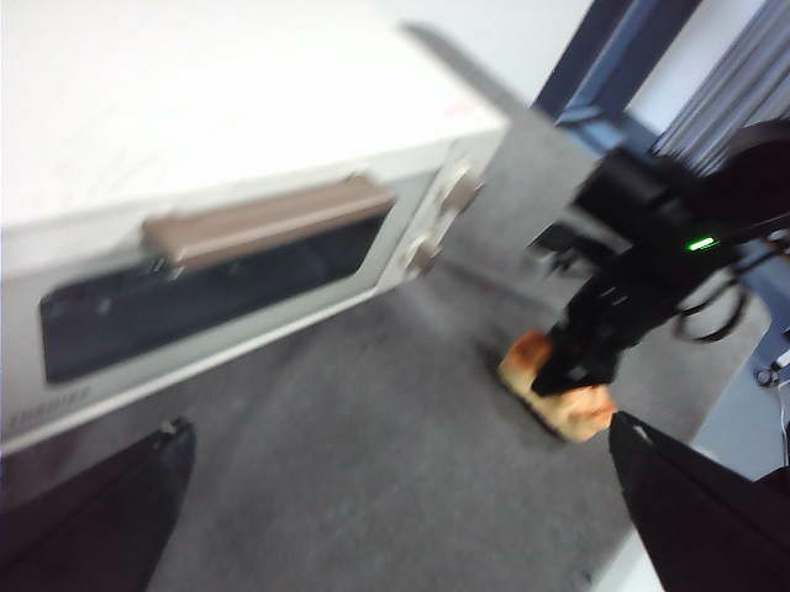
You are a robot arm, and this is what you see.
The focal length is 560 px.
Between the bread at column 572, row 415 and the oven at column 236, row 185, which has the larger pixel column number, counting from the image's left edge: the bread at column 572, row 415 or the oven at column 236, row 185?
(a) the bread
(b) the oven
(a) the bread
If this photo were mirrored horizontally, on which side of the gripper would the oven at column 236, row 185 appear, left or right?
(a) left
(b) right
(b) right
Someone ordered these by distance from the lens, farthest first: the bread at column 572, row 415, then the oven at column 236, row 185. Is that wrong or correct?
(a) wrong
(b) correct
(b) correct
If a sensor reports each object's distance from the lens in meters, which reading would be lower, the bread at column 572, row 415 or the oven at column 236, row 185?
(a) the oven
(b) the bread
(a) the oven
